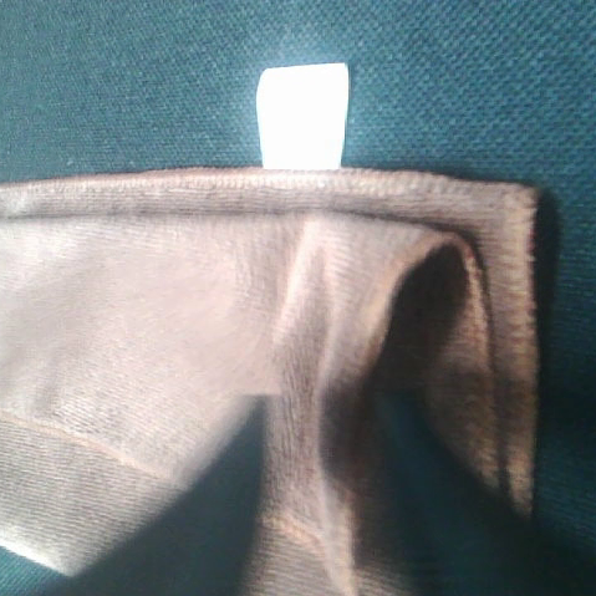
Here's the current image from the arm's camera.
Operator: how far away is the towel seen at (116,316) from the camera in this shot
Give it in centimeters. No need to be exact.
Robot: Around 17 cm
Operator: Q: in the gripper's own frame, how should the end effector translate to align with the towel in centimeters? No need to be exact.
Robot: Left by 6 cm; up by 0 cm
